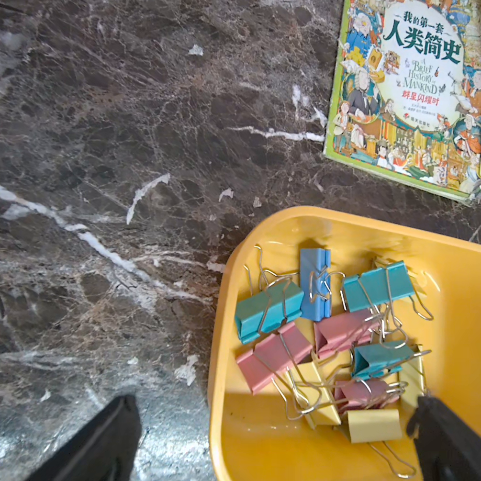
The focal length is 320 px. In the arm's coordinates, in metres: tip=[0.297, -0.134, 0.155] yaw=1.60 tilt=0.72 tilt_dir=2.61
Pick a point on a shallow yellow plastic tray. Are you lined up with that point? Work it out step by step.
Shallow yellow plastic tray: at (291, 470)
Spot straight below the gripper: (210, 353)
Gap right in the picture ≈ 0.058 m
Gap up in the picture ≈ -0.076 m
Picture right, in the arm's axes = (cos(yaw), sin(yaw)) = (cos(1.60), sin(1.60)) = (-0.029, 1.000)
Picture up, in the arm's axes = (-sin(yaw), cos(yaw)) = (-1.000, -0.029)
Move = gap right × picture right + gap up × picture up = 0.058 × (-0.029, 1.000) + (-0.076) × (-1.000, -0.029) = (0.074, 0.060) m
Target = tip + move = (0.297, -0.134) + (0.074, 0.060) = (0.371, -0.074) m
Length of the move = √(0.074² + 0.060²) = 0.095 m
Lined up (within 0.02 m)? 0.095 ≥ 0.02, so no
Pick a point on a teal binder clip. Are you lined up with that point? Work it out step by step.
Teal binder clip: at (377, 287)
Spot straight below the gripper: (210, 353)
Gap right in the picture ≈ 0.142 m
Gap up in the picture ≈ 0.028 m
Picture right, in the arm's axes = (cos(yaw), sin(yaw)) = (cos(1.60), sin(1.60)) = (-0.029, 1.000)
Picture up, in the arm's axes = (-sin(yaw), cos(yaw)) = (-1.000, -0.029)
Move = gap right × picture right + gap up × picture up = 0.142 × (-0.029, 1.000) + 0.028 × (-1.000, -0.029) = (-0.032, 0.141) m
Target = tip + move = (0.297, -0.134) + (-0.032, 0.141) = (0.265, 0.007) m
Length of the move = √((-0.032)² + 0.141²) = 0.145 m
Lined up (within 0.02 m)? 0.145 ≥ 0.02, so no
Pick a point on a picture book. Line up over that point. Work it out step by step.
Picture book: at (408, 121)
Spot straight below the gripper: (210, 353)
Gap right in the picture ≈ 0.197 m
Gap up in the picture ≈ 0.172 m
Picture right, in the arm's axes = (cos(yaw), sin(yaw)) = (cos(1.60), sin(1.60)) = (-0.029, 1.000)
Picture up, in the arm's axes = (-sin(yaw), cos(yaw)) = (-1.000, -0.029)
Move = gap right × picture right + gap up × picture up = 0.197 × (-0.029, 1.000) + 0.172 × (-1.000, -0.029) = (-0.178, 0.192) m
Target = tip + move = (0.297, -0.134) + (-0.178, 0.192) = (0.119, 0.058) m
Length of the move = √((-0.178)² + 0.192²) = 0.262 m
Lined up already (within 0.02 m)? 0.262 ≥ 0.02, so no
